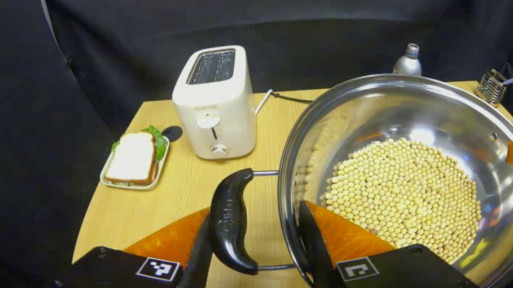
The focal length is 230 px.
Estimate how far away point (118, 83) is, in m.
0.610
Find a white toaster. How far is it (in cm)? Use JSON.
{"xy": [214, 102], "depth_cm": 33.5}
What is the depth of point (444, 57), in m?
0.623
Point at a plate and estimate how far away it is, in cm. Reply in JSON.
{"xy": [108, 179], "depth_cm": 34.1}
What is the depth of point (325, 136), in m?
0.191
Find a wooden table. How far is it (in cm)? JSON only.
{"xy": [151, 213], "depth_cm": 32.1}
